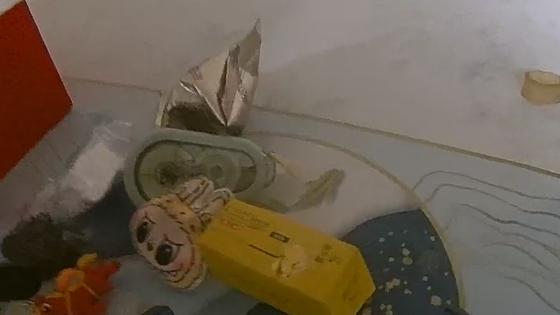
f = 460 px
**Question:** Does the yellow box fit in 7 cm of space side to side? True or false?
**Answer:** true

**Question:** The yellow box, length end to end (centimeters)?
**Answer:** ~8.1 cm

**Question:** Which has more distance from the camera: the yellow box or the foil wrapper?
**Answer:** the foil wrapper

